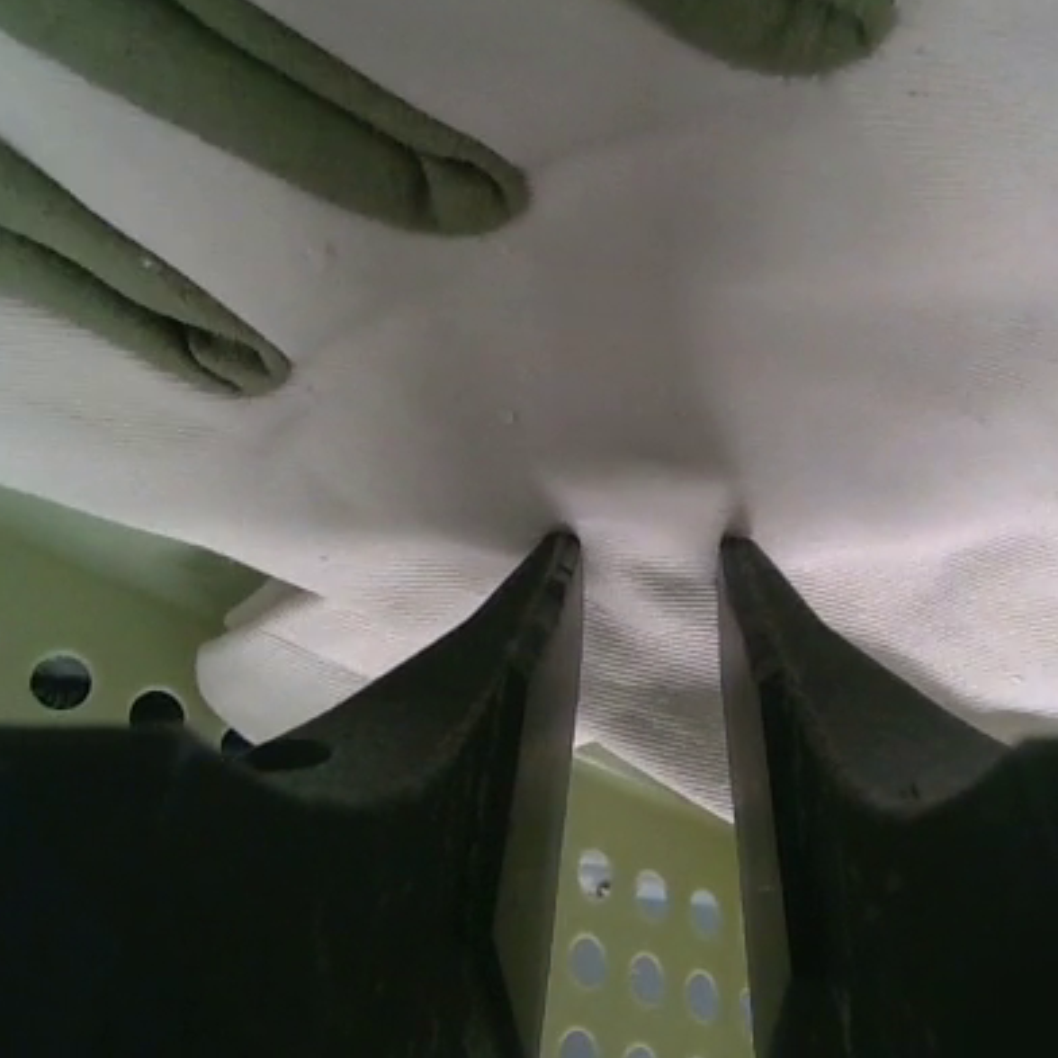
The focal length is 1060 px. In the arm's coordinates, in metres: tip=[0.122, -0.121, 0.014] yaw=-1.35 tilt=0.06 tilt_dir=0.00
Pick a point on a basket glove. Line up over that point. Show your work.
Basket glove: at (1026, 309)
Spot straight below the gripper: (648, 557)
Error right in the picture ≈ 0.036 m
Error up in the picture ≈ 0.056 m
Picture right, in the arm's axes = (cos(yaw), sin(yaw)) = (cos(-1.35), sin(-1.35)) = (0.219, -0.976)
Picture up, in the arm's axes = (-sin(yaw), cos(yaw)) = (0.976, 0.219)
Move = error right * picture right + error up * picture up = 0.036 * (0.219, -0.976) + 0.056 * (0.976, 0.219) = (0.063, -0.023) m
New position = tip + move = (0.122, -0.121) + (0.063, -0.023) = (0.185, -0.144) m
Length of the move = sqrt(0.063^2 + (-0.023)^2) = 0.067 m
Lined up already (within 0.02 m)? 0.067 >= 0.02, so no
